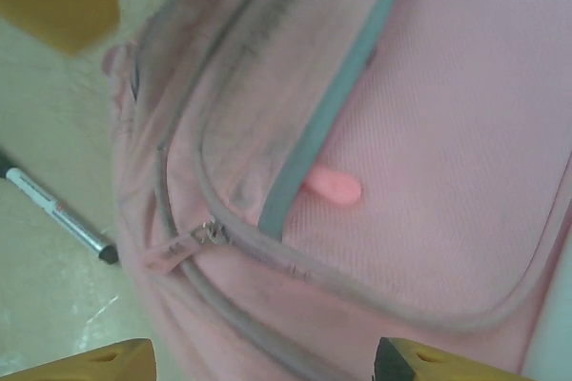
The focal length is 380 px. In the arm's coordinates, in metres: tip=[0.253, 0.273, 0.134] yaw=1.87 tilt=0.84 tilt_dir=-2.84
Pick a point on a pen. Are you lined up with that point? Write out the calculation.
Pen: pixel (43, 198)
Going straight down, the gripper lands at: (270, 360)
Offset right in the image ≈ -0.151 m
Offset up in the image ≈ 0.101 m
Image right, in the arm's axes = (cos(yaw), sin(yaw)) = (cos(1.87), sin(1.87)) = (-0.295, 0.956)
Image up, in the arm's axes = (-sin(yaw), cos(yaw)) = (-0.956, -0.295)
Move = offset right × image right + offset up × image up = -0.151 × (-0.295, 0.956) + 0.101 × (-0.956, -0.295) = (-0.052, -0.174) m
Goal = tip + move = (0.253, 0.273) + (-0.052, -0.174) = (0.201, 0.099) m
Distance to move = √((-0.052)² + (-0.174)²) = 0.182 m
Lined up (within 0.02 m)? 0.182 ≥ 0.02, so no
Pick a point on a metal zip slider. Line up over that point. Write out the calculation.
Metal zip slider: pixel (212, 233)
Going straight down, the gripper lands at: (270, 360)
Offset right in the image ≈ -0.023 m
Offset up in the image ≈ 0.048 m
Image right, in the arm's axes = (cos(yaw), sin(yaw)) = (cos(1.87), sin(1.87)) = (-0.295, 0.956)
Image up, in the arm's axes = (-sin(yaw), cos(yaw)) = (-0.956, -0.295)
Move = offset right × image right + offset up × image up = -0.023 × (-0.295, 0.956) + 0.048 × (-0.956, -0.295) = (-0.039, -0.036) m
Goal = tip + move = (0.253, 0.273) + (-0.039, -0.036) = (0.214, 0.237) m
Distance to move = √((-0.039)² + (-0.036)²) = 0.053 m
Lined up before moving (within 0.02 m)? 0.053 ≥ 0.02, so no
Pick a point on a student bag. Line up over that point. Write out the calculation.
Student bag: pixel (419, 185)
Going straight down, the gripper lands at: (270, 360)
Offset right in the image ≈ 0.063 m
Offset up in the image ≈ 0.068 m
Image right, in the arm's axes = (cos(yaw), sin(yaw)) = (cos(1.87), sin(1.87)) = (-0.295, 0.956)
Image up, in the arm's axes = (-sin(yaw), cos(yaw)) = (-0.956, -0.295)
Move = offset right × image right + offset up × image up = 0.063 × (-0.295, 0.956) + 0.068 × (-0.956, -0.295) = (-0.084, 0.040) m
Goal = tip + move = (0.253, 0.273) + (-0.084, 0.040) = (0.169, 0.313) m
Distance to move = √((-0.084)² + 0.040²) = 0.093 m
Lined up before moving (within 0.02 m)? 0.093 ≥ 0.02, so no
